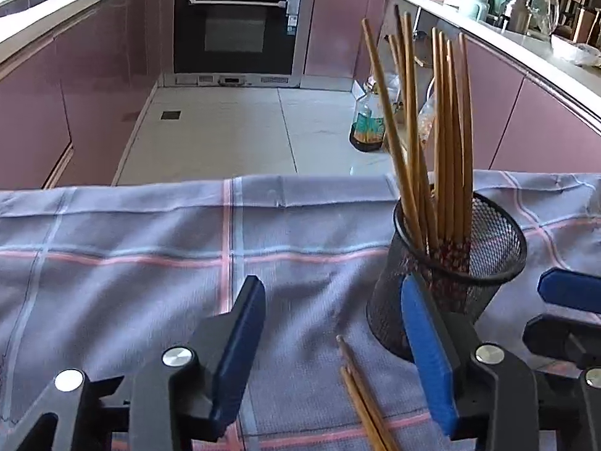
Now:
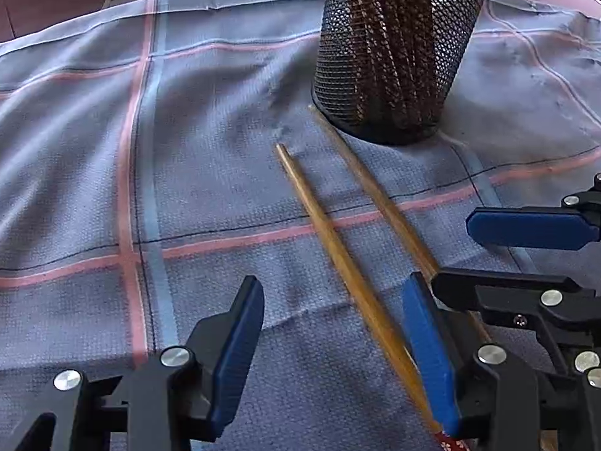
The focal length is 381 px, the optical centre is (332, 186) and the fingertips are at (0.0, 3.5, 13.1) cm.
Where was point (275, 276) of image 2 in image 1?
out of view
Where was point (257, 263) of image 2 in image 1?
out of view
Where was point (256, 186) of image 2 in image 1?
[324, 398]
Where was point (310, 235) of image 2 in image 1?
[362, 436]
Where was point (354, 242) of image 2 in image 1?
[391, 440]
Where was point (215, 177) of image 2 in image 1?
[294, 387]
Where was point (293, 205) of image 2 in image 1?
[351, 414]
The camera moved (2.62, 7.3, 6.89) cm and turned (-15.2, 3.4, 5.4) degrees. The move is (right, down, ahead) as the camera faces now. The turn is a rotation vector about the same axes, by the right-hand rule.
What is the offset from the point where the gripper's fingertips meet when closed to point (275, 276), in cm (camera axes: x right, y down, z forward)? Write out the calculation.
Match in image 1: out of view, so can't triangulate
Depth ≈ 14.3 cm
Right of the camera = (x - centre x) × depth / focal length = (275 - 332) × 14.3 / 381 = -2.1 cm
Down from the camera = (y - centre y) × depth / focal length = (276 - 186) × 14.3 / 381 = 3.4 cm
From the fingertips = (right, down, depth) - fingertips = (-2.1, 3.4, 14.3) - (0.0, 3.5, 13.1) = (-2.1, -0.1, 1.2) cm
Would the fingertips close on that exact spot? maybe
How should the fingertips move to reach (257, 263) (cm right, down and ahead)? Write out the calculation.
Match in image 1: out of view, so can't triangulate
Depth ≈ 14.6 cm
Right of the camera = (x - centre x) × depth / focal length = (257 - 332) × 14.6 / 381 = -2.9 cm
Down from the camera = (y - centre y) × depth / focal length = (263 - 186) × 14.6 / 381 = 3.0 cm
From the fingertips = (right, down, depth) - fingertips = (-2.9, 3.0, 14.6) - (0.0, 3.5, 13.1) = (-2.9, -0.5, 1.5) cm
Would the fingertips close on that exact spot? no
